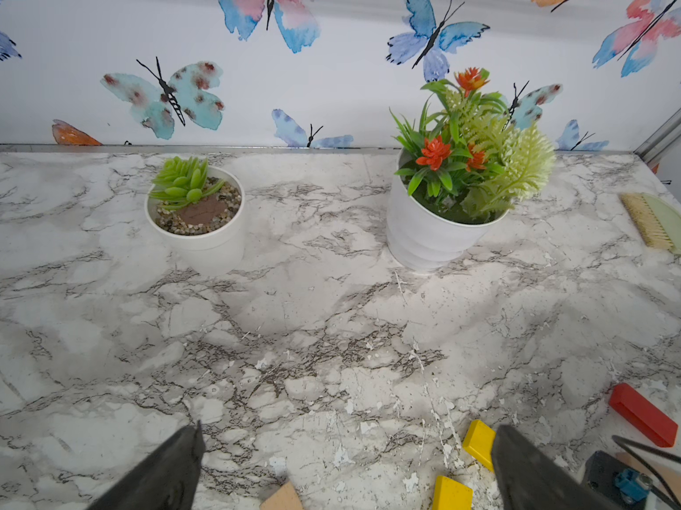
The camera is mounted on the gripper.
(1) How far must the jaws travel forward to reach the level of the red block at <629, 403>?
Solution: Approx. 17.0 centimetres.
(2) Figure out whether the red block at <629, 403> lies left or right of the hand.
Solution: Pretty sure it's right.
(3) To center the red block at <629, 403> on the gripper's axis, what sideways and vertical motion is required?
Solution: The gripper should go 32.3 centimetres to the right and 18.6 centimetres down.
